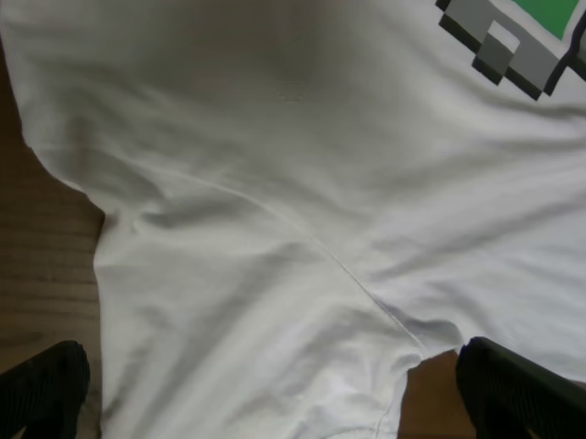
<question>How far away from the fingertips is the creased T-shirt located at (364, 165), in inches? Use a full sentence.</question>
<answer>From the end effector fingertips to the creased T-shirt located at (364, 165) it is 4.8 inches.</answer>
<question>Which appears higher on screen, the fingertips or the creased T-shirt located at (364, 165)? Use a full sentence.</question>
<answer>In the image, the creased T-shirt located at (364, 165) appears higher than the fingertips.</answer>
